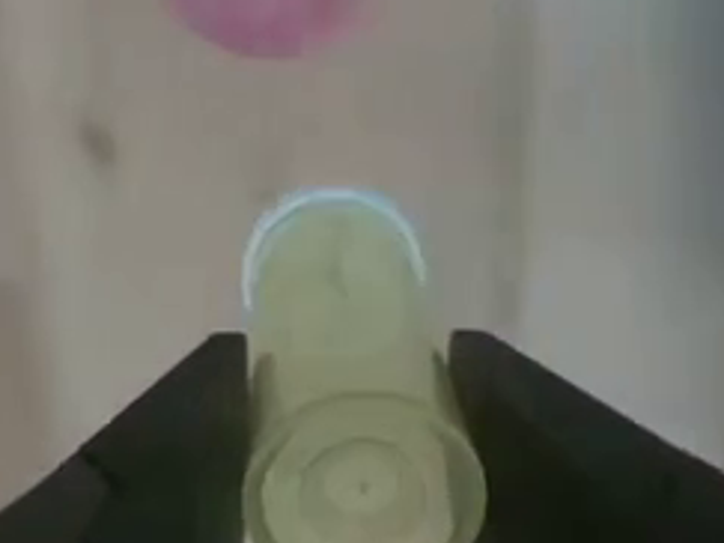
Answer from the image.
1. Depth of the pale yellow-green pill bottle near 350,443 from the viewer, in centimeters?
8.8 centimeters
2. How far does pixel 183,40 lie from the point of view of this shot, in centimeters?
16.7 centimeters
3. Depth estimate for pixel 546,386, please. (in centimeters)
9.5 centimeters
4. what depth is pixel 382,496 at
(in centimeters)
9.0 centimeters
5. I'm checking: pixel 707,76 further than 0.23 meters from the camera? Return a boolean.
False
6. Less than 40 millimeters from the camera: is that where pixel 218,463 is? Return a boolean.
False
